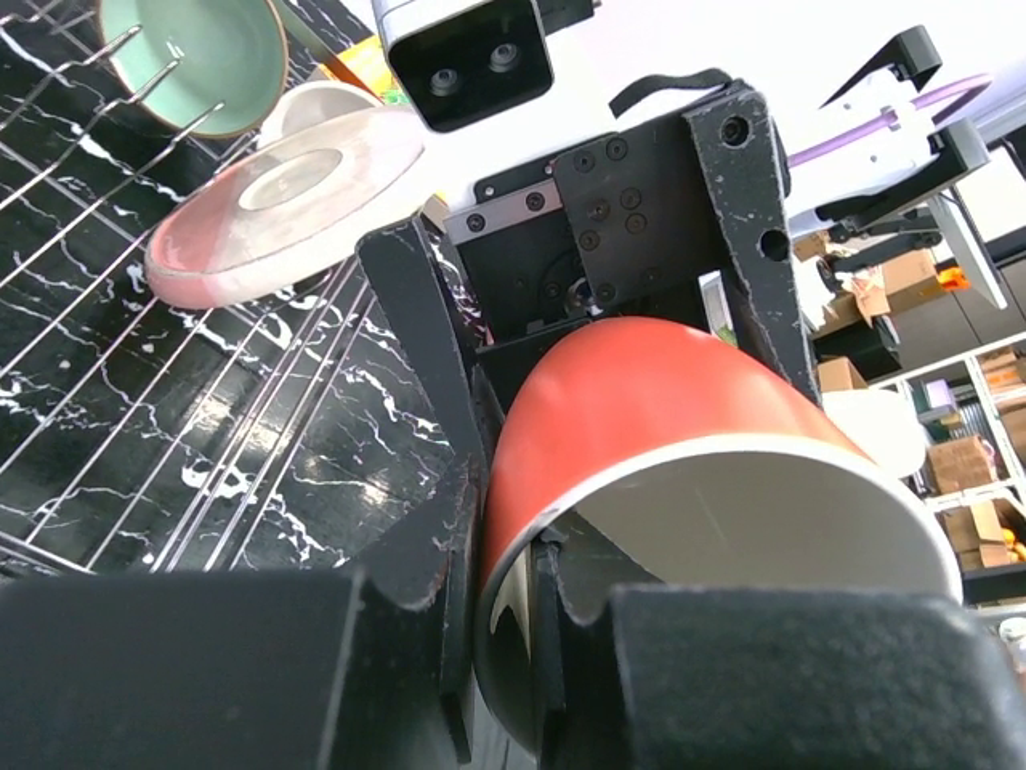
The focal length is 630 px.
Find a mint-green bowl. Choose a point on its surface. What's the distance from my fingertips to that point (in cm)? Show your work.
Where the fingertips would meet: at (507, 472), depth ≈ 14.9 cm
Mint-green bowl: at (230, 44), depth ≈ 42.9 cm
Forward = object depth − fingertip depth = 42.9 − 14.9 = 28.0 cm
Right of the fingertips ≈ -19.6 cm
Down from the fingertips ≈ -26.0 cm
Distance = √(forward² + right² + down²) = √(28.0² + (-19.6)² + (-26.0)²) = 42.9 cm
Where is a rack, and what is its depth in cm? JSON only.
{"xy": [290, 368], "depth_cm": 48.0}
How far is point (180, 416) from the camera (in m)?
0.406
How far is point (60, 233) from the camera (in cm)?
39.4
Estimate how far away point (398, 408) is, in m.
0.541
